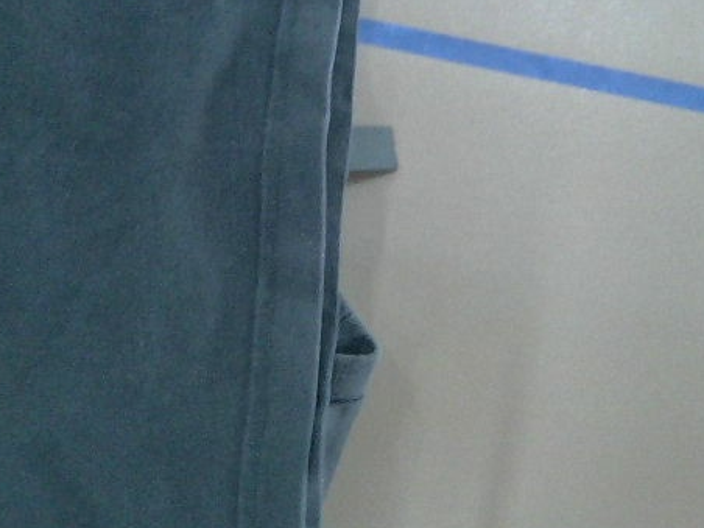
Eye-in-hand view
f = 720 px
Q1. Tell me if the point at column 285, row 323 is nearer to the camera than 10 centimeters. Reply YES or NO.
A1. NO.

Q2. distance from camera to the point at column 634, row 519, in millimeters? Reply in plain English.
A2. The distance between the lens and the point at column 634, row 519 is 253 millimeters.

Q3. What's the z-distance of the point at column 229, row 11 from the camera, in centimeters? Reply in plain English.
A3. The depth of the point at column 229, row 11 is 25.4 centimeters.

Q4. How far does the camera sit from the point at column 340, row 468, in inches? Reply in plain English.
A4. The z-distance from the camera to the point at column 340, row 468 is 9.9 inches.

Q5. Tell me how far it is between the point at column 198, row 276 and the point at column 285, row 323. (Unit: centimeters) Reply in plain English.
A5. The real-world distance between the point at column 198, row 276 and the point at column 285, row 323 is approximately 3.3 centimeters.

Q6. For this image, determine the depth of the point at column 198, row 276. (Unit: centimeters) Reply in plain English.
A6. Seen from the camera, the point at column 198, row 276 lies at a depth of 24.1 centimeters.

